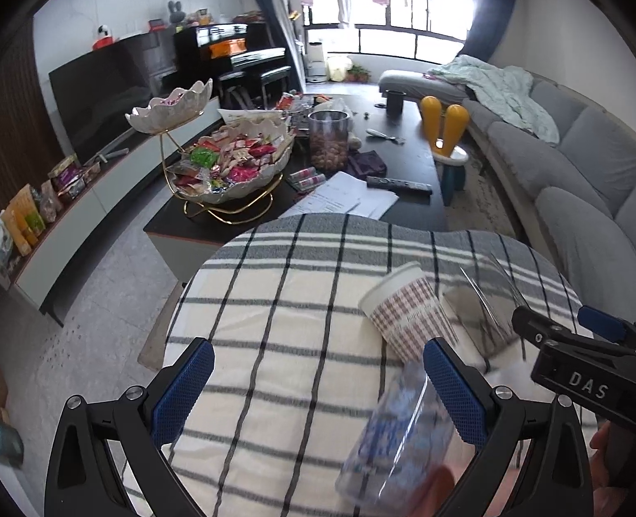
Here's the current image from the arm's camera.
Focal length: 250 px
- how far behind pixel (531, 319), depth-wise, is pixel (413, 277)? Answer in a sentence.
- The additional distance from the camera to pixel (413, 277), beyond pixel (531, 319), is 9.8cm.
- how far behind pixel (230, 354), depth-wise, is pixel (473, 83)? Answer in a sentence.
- The additional distance from the camera to pixel (473, 83), beyond pixel (230, 354), is 116.9cm.
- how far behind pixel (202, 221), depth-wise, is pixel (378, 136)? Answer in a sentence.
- The additional distance from the camera to pixel (378, 136), beyond pixel (202, 221), is 26.8cm.
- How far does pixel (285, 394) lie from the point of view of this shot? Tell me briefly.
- By my estimate, pixel (285, 394) is 21.2cm from the camera.
